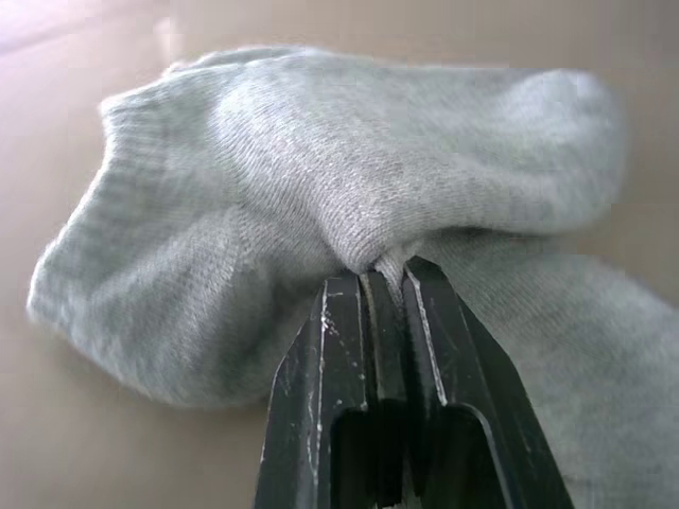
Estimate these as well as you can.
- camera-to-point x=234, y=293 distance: 8.9 cm
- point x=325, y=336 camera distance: 6.5 cm
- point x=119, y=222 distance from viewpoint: 9.9 cm
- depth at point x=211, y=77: 12.6 cm
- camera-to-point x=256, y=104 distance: 11.6 cm
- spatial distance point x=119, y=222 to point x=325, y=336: 6.4 cm
